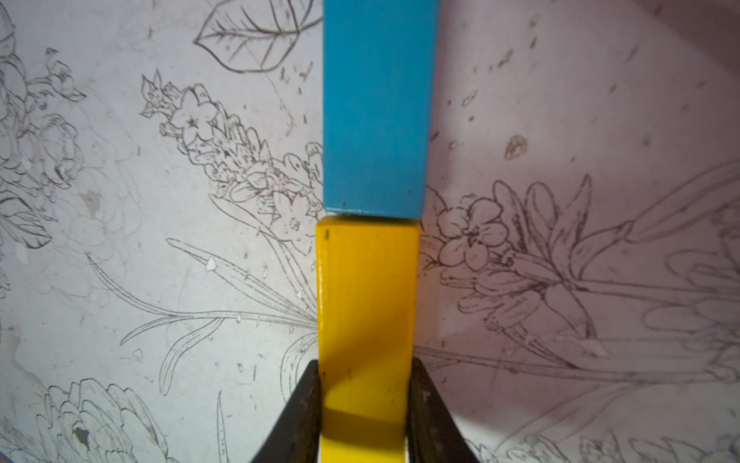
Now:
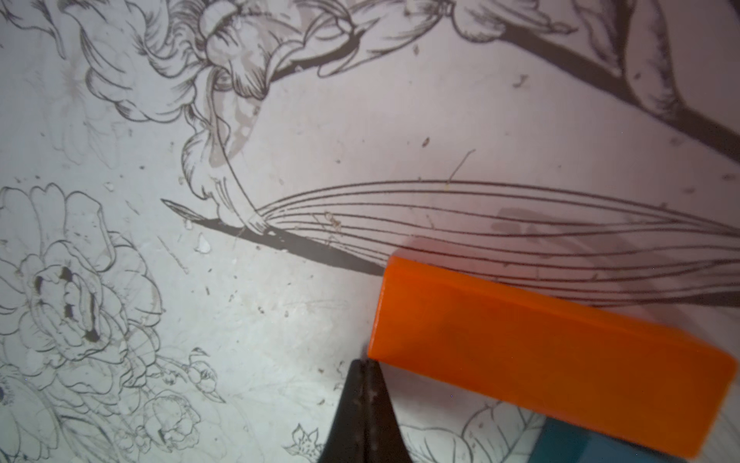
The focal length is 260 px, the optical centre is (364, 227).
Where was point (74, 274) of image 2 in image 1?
out of view
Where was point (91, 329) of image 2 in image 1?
out of view
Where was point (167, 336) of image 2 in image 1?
[26, 55]
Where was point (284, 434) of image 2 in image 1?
[136, 98]
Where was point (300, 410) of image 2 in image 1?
[138, 58]
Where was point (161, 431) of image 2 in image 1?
[56, 167]
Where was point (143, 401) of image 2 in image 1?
[35, 145]
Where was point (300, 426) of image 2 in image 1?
[144, 78]
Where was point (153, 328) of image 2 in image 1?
[14, 54]
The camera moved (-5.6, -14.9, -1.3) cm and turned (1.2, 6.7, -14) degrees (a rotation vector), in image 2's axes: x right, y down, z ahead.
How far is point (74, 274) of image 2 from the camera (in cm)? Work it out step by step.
In image 1: out of view, so can't triangulate
Depth by eye ≈ 11.9 cm
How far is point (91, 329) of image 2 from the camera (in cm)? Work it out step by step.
In image 1: out of view, so can't triangulate
Depth by eye ≈ 12.1 cm
